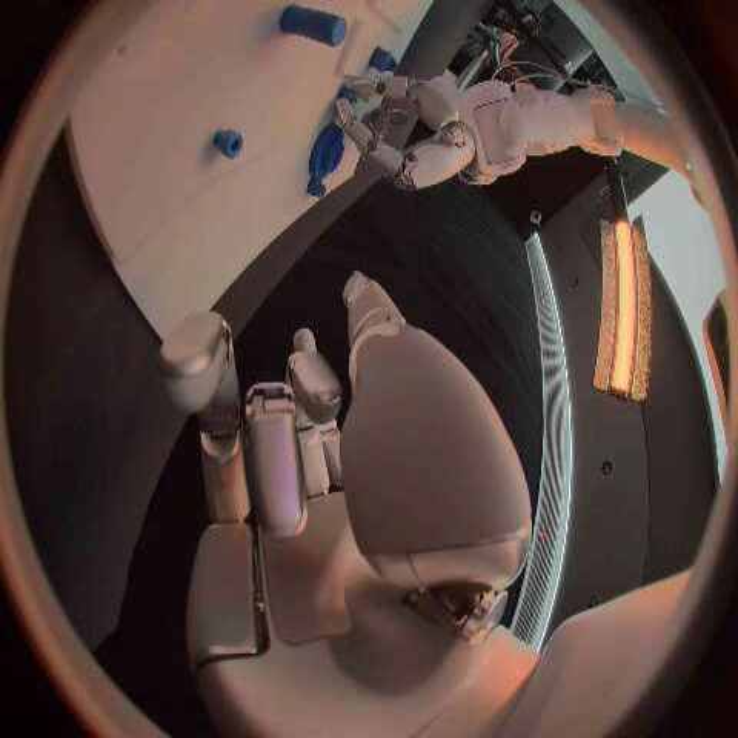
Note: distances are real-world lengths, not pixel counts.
Prompt: Compute the norm of the vector from the spot at pixel (269, 149) to the spot at pixel (254, 176).
Response: 0.023 metres

Prompt: Estimate how far from the lens the spot at pixel (325, 139) is.
a: 0.178 metres b: 0.120 metres c: 0.264 metres d: 0.392 metres
Response: a: 0.178 metres

Prompt: The spot at pixel (228, 263) and the spot at pixel (212, 236): which one is nearer to the camera?
a: the spot at pixel (228, 263) b: the spot at pixel (212, 236)
Response: b: the spot at pixel (212, 236)

Prompt: From the camera, how far is the spot at pixel (208, 203)?
a: 0.107 metres b: 0.211 metres
Response: a: 0.107 metres

Prompt: Tell me the distance between the spot at pixel (325, 139) and the spot at pixel (208, 203).
a: 0.150 metres b: 0.066 metres c: 0.099 metres
Response: a: 0.150 metres

Prompt: Is the spot at pixel (269, 149) at less than 0.23 metres from the camera?
a: Yes b: No
Response: a: Yes

Prompt: Next, the distance between the spot at pixel (212, 236) and the spot at pixel (232, 180).
a: 0.079 metres b: 0.040 metres
Response: b: 0.040 metres

Prompt: Give the depth of the spot at pixel (254, 176) relative to the camera.
a: 0.082 metres b: 0.050 metres c: 0.133 metres
Response: c: 0.133 metres

